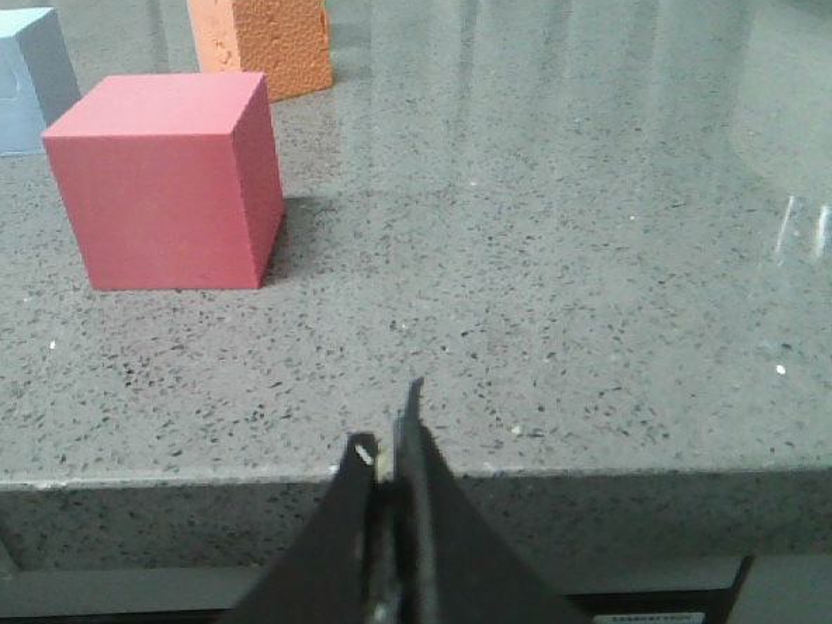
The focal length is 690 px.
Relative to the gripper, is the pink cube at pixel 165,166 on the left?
Yes.

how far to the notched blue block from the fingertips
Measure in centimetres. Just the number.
32.8

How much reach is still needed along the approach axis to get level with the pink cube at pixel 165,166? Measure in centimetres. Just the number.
12.7

